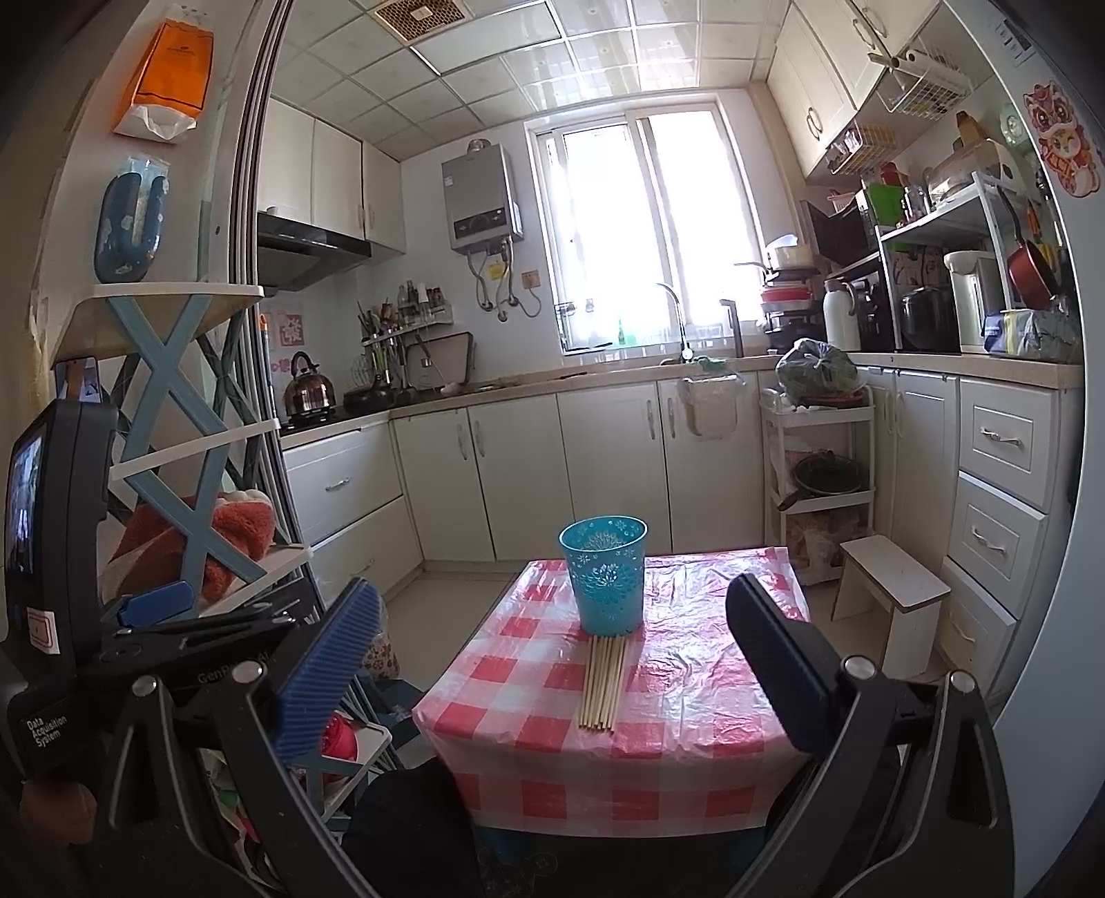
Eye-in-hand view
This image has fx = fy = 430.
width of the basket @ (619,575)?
10.9 centimetres
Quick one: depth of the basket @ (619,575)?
58.3 centimetres
